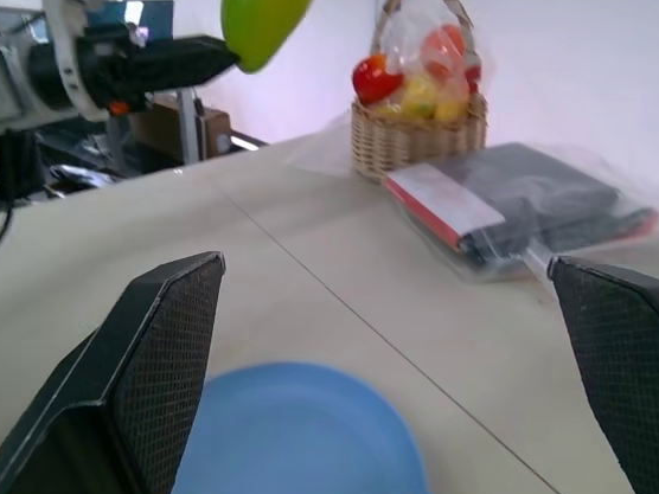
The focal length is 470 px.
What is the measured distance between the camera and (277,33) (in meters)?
0.328

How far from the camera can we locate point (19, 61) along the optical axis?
1.040ft

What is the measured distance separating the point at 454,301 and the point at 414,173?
0.205m

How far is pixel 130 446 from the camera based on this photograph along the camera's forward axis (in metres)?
0.060

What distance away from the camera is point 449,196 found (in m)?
0.545

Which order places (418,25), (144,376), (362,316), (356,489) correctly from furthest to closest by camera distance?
(418,25) > (362,316) > (356,489) > (144,376)

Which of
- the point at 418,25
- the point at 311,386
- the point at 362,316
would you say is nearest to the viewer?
the point at 311,386

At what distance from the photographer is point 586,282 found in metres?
0.089

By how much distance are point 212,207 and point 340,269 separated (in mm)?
236

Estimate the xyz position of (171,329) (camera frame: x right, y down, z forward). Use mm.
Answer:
(-25, 13, 73)

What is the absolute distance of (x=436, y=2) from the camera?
0.638m

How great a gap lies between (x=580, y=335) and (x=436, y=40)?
1.992 feet

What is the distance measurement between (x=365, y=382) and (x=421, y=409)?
1.95 inches

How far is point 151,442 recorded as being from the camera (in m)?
0.065

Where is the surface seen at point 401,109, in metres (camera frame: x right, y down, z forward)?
(0.100, -0.192, 0.656)

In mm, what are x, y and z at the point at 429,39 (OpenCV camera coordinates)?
(133, -276, 621)

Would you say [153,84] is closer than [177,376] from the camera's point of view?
No

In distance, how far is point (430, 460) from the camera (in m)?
0.319

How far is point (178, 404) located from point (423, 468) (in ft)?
0.869

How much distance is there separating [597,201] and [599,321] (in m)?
0.515

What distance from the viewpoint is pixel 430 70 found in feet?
2.065

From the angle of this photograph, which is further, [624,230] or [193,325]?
[624,230]

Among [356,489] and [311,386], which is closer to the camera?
[356,489]
